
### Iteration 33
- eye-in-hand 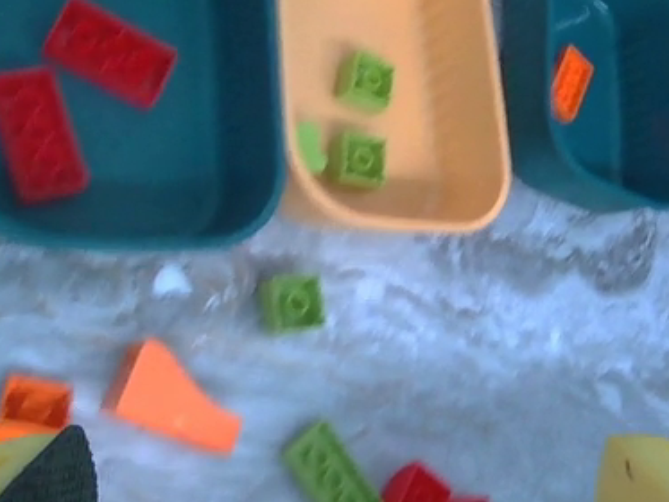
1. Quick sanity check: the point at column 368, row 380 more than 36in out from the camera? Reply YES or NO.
NO.
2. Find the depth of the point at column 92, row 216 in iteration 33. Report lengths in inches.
Approximately 14.7in.
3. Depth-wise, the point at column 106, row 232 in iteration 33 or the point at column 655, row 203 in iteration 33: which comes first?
The point at column 106, row 232 in iteration 33.

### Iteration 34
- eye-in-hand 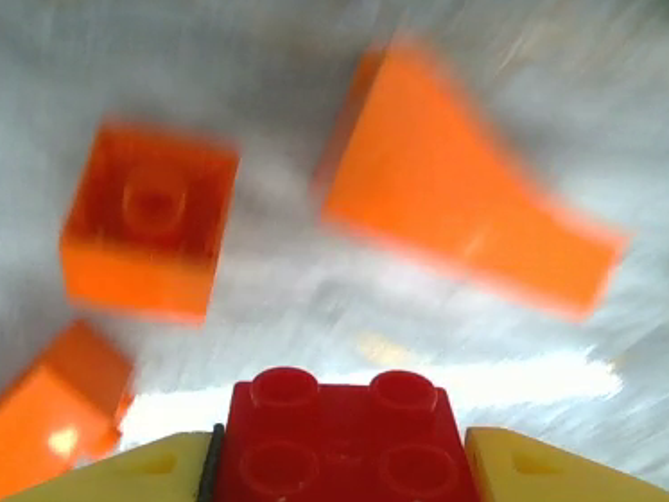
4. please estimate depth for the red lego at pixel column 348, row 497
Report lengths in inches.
Approximately 2.8in.
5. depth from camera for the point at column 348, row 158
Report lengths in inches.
Approximately 5.5in.
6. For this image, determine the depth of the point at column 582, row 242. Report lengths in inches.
Approximately 5.8in.
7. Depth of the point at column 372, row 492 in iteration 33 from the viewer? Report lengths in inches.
Approximately 16.5in.
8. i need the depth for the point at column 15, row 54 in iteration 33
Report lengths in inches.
Approximately 14.5in.

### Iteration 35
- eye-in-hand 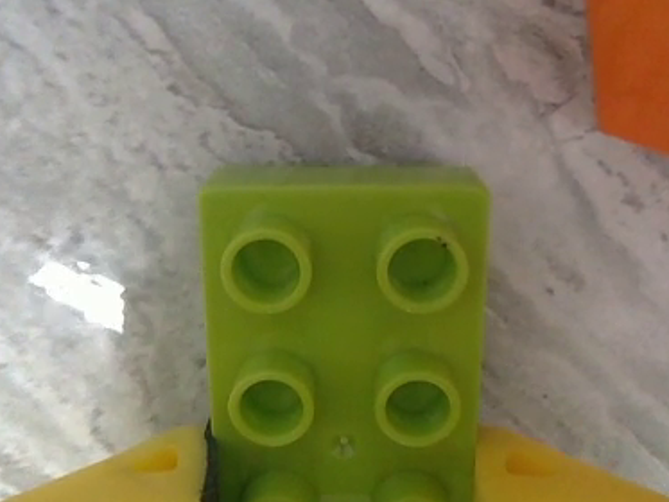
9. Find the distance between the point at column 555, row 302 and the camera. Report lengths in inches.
Approximately 3.6in.
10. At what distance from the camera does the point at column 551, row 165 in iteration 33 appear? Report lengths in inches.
Approximately 19.9in.
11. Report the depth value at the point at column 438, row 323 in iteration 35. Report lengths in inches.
Approximately 3.0in.
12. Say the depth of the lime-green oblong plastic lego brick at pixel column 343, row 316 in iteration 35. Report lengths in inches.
Approximately 3.1in.
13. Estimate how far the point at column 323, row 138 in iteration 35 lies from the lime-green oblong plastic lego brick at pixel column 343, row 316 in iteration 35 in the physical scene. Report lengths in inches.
Approximately 0.9in.
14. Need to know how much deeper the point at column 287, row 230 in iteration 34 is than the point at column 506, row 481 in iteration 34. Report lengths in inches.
Approximately 3.9in.
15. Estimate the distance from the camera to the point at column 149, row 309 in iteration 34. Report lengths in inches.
Approximately 6.2in.
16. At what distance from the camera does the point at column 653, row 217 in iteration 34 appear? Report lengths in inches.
Approximately 7.2in.
